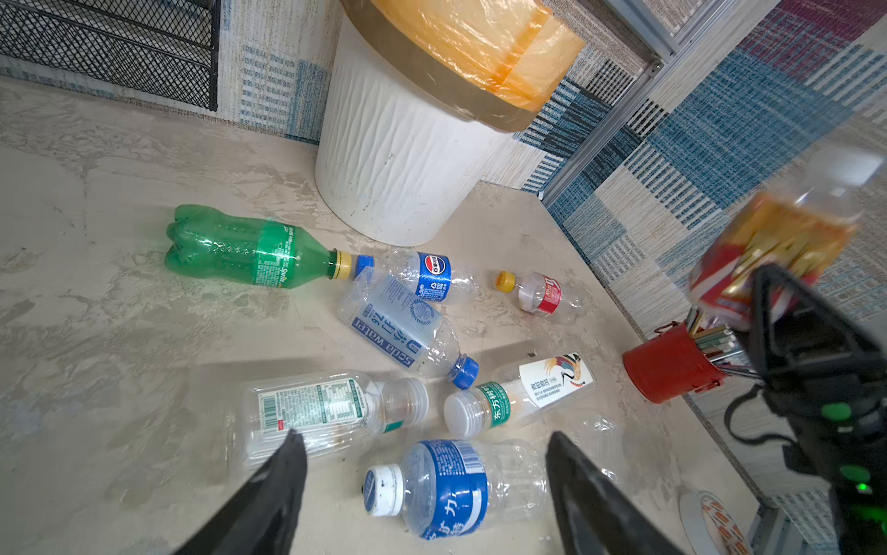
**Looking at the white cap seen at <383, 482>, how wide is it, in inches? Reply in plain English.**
The true width of the white cap seen at <383, 482> is 1.3 in.

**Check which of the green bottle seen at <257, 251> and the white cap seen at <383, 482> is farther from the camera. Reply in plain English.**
Between the green bottle seen at <257, 251> and the white cap seen at <383, 482>, the one lying at greater depth is the green bottle.

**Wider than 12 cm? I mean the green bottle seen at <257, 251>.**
nope

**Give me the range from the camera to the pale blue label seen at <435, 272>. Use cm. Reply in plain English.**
From the lens, the pale blue label seen at <435, 272> is about 37.7 cm away.

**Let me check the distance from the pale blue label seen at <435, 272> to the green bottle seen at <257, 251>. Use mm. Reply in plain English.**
As the crow flies, the pale blue label seen at <435, 272> to the green bottle seen at <257, 251> is 191 mm.

